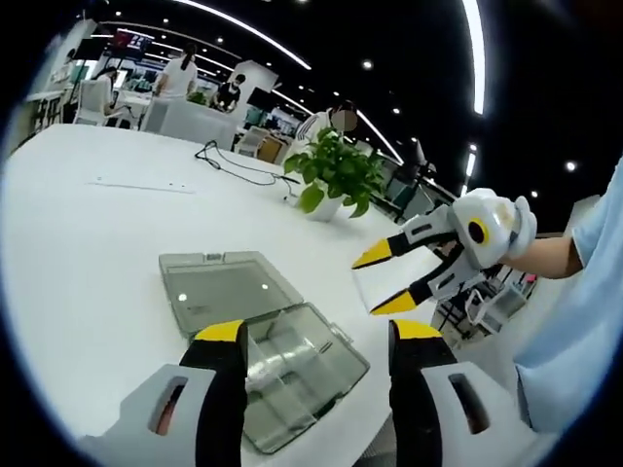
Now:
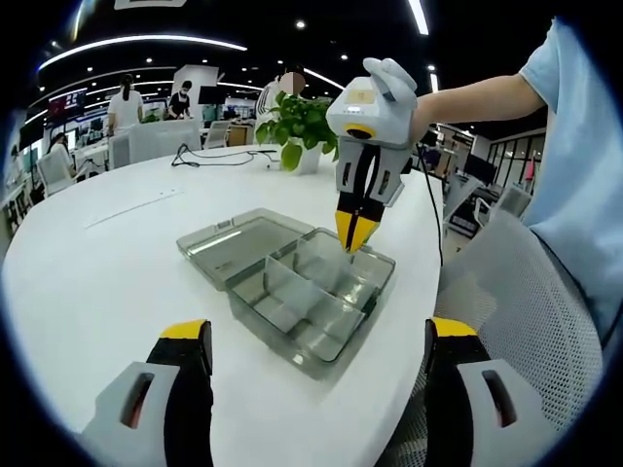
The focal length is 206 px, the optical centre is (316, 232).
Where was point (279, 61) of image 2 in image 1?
[335, 93]
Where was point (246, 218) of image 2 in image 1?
[239, 257]
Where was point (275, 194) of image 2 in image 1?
[280, 234]
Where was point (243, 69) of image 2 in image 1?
[300, 87]
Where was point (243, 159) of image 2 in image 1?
[265, 180]
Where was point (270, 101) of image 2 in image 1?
[312, 132]
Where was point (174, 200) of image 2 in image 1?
[179, 199]
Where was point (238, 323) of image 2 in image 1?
hidden
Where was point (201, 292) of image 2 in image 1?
[166, 320]
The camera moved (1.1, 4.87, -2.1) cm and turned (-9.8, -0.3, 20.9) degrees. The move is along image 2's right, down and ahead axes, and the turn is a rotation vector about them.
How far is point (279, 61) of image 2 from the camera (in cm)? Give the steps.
In image 1: (335, 93)
Lens distortion: too large to triangulate
Estimated depth ≈ 368.1 cm
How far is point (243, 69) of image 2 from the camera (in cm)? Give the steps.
In image 1: (300, 87)
Lens distortion: too large to triangulate
Estimated depth ≈ 380.7 cm
